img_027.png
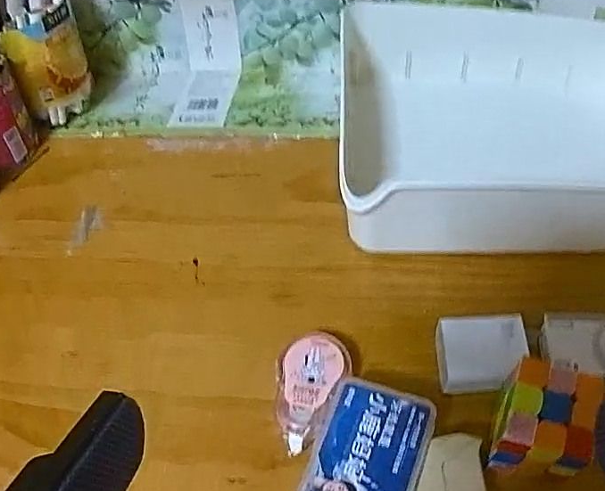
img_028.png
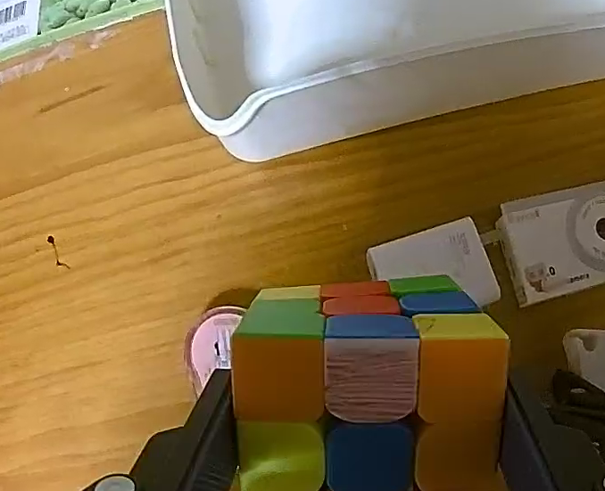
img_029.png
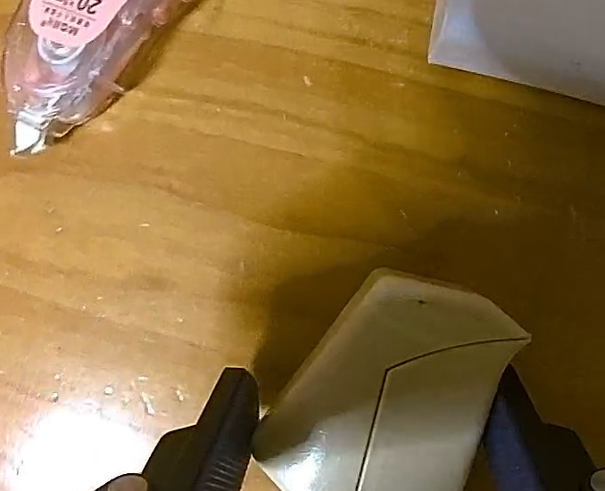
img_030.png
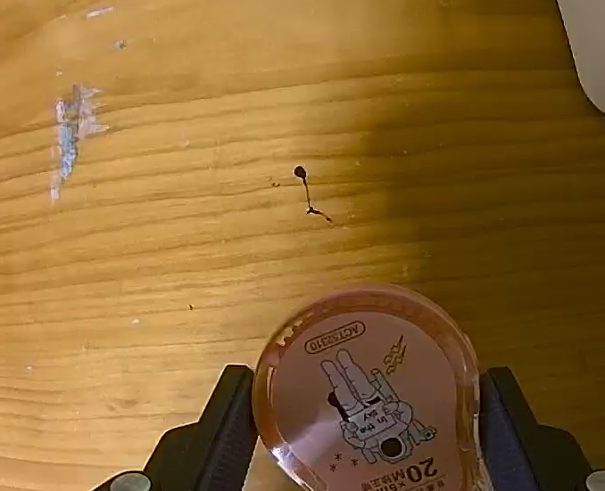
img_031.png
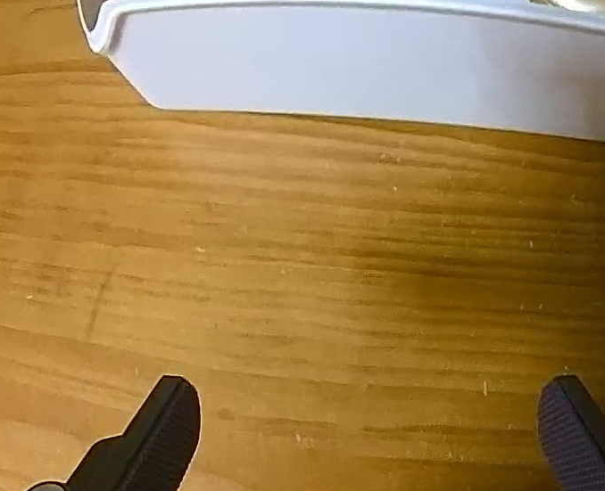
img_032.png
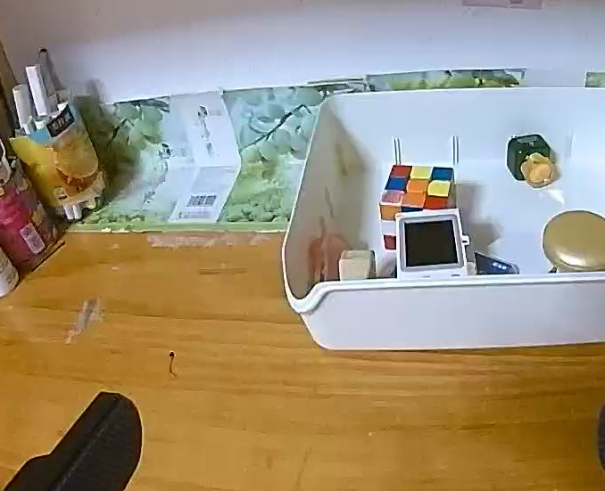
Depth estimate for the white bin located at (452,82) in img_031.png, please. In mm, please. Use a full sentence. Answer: The depth of the white bin located at (452,82) in img_031.png is 205 millimetres.
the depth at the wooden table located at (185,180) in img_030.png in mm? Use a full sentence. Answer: The distance from the camera to the wooden table located at (185,180) in img_030.png is 223 millimetres.
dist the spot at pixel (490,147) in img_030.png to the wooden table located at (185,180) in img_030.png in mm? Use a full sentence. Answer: The actual distance between the spot at pixel (490,147) in img_030.png and the wooden table located at (185,180) in img_030.png is close to 124 millimetres.
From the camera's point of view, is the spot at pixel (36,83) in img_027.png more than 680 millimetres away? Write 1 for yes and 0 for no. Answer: 0
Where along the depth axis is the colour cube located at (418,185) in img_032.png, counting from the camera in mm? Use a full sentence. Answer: The estimated depth of the colour cube located at (418,185) in img_032.png from the camera is 446 millimetres.
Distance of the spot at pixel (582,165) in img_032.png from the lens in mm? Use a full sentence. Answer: Looking through the camera, the spot at pixel (582,165) in img_032.png is about 506 millimetres away.
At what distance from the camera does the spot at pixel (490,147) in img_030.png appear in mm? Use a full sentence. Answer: The scene depth at the spot at pixel (490,147) in img_030.png is 204 millimetres.
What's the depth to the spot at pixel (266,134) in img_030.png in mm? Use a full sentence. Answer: The spot at pixel (266,134) in img_030.png sits 220 millimetres from the camera.
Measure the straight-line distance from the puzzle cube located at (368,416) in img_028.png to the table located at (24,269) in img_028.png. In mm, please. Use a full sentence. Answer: The real-world distance between the puzzle cube located at (368,416) in img_028.png and the table located at (24,269) in img_028.png is approximately 273 millimetres.
